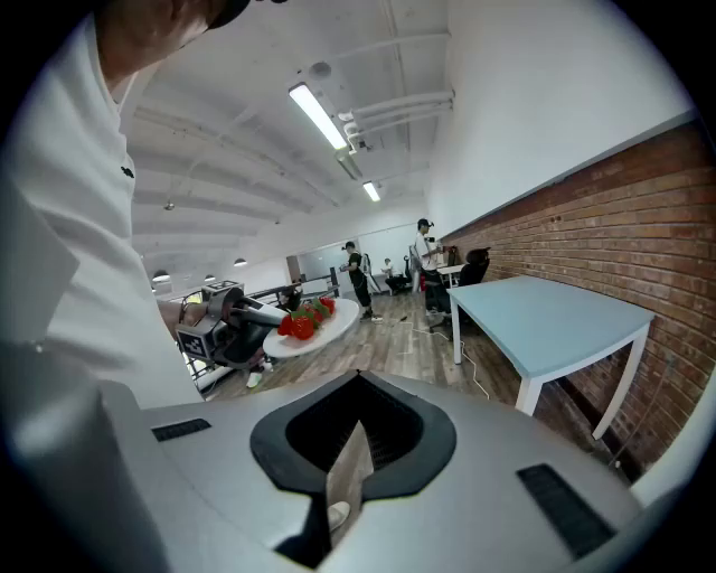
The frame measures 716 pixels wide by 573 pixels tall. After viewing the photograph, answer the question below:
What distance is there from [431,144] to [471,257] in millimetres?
2486

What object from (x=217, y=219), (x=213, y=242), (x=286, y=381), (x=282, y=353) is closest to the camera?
(x=282, y=353)

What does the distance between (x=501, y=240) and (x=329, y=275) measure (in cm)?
459.8

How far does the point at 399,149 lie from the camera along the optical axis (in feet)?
8.57

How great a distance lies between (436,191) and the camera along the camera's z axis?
321.2 cm

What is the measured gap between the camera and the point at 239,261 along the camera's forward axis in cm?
547.5

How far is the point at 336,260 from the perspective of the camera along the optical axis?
18.022ft

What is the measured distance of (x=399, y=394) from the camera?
7.7cm

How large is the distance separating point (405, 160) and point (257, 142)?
108.43 inches

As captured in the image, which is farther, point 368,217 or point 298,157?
point 368,217

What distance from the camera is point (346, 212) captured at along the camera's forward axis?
518.2 cm

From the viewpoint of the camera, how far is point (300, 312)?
25.0 cm

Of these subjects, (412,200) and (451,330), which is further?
(412,200)

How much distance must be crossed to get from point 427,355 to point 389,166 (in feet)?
11.89

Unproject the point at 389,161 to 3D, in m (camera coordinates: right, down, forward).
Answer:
(0.593, -2.545, 2.972)

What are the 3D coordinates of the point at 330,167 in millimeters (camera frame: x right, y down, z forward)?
(-634, -2534, 3138)

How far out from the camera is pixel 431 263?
2699mm

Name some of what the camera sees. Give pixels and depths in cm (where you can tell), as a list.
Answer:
- table (548, 319)
- plate (326, 332): 22.7 cm
